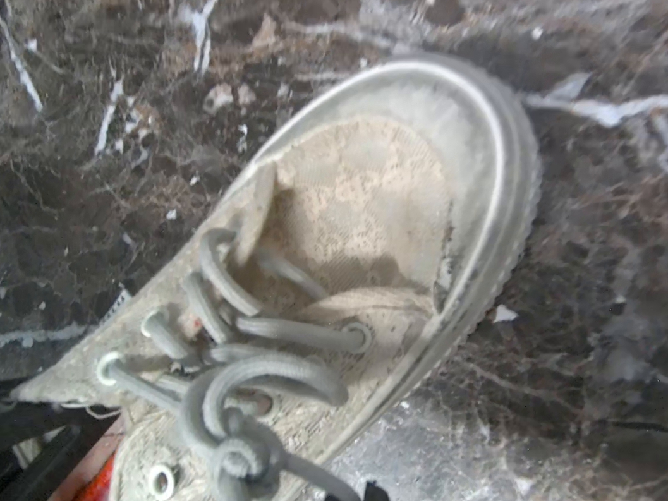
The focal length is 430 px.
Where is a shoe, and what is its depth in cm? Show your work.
Location: (368, 227)
Opposite edges: (179, 252), (370, 424)
Apparent size = sqrt((370 - 179)**2 + (424 - 252)**2) = 257 px
Actual size ~ 7.6 cm
Depth = focal length * actual size / apparent size = 430 * 7.6 / 257 = 12.7 cm
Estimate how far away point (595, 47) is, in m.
0.159
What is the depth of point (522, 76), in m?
0.166
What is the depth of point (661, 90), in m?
0.151
